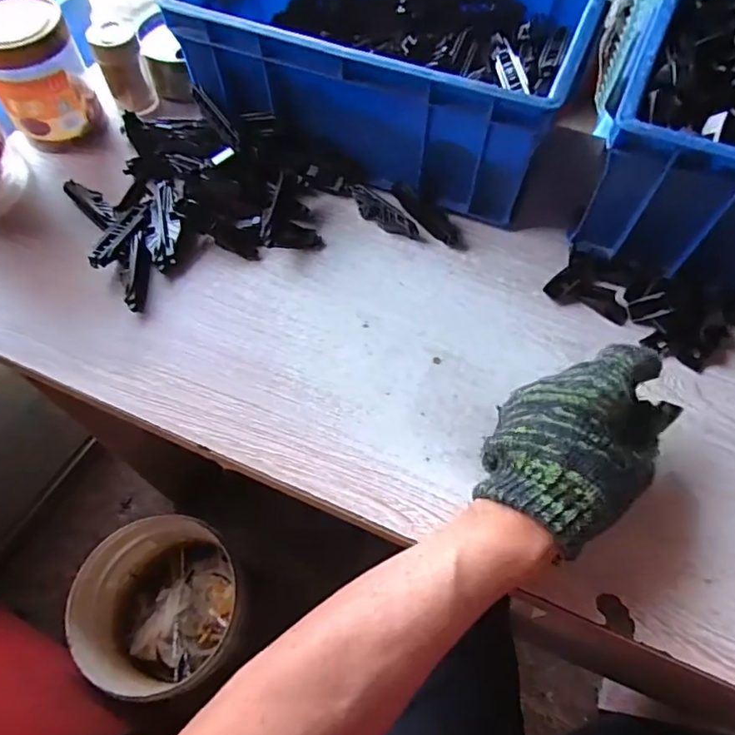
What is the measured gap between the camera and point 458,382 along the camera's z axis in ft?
1.339

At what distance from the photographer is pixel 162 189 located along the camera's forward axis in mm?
465

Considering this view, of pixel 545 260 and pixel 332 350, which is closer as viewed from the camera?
pixel 332 350

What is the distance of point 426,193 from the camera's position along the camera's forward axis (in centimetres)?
48.0

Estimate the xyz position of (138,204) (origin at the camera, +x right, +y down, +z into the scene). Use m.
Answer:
(-0.209, -0.149, 0.474)

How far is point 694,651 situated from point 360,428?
25.3cm

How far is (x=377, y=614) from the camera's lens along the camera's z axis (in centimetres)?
28.2

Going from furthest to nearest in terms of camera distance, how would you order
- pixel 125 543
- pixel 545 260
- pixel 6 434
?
1. pixel 6 434
2. pixel 125 543
3. pixel 545 260

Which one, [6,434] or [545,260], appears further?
[6,434]

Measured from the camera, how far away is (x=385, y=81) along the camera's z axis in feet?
1.320

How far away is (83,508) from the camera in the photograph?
1056 mm

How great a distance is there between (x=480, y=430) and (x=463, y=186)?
0.222m

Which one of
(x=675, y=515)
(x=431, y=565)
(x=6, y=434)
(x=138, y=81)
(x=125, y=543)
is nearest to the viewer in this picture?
(x=431, y=565)

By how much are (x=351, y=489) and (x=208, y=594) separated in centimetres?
72.4

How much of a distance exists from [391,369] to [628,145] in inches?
9.19

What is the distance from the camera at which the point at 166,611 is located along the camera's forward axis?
908 millimetres

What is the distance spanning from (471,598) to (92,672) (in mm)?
756

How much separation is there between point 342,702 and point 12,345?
14.57 inches

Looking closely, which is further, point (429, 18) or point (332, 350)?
point (429, 18)

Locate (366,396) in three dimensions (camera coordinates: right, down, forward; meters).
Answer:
(-0.001, 0.023, 0.402)

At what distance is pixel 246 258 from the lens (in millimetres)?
464

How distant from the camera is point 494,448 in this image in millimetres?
334

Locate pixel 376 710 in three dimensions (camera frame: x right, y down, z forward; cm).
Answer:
(0.5, 18.1, 27.1)
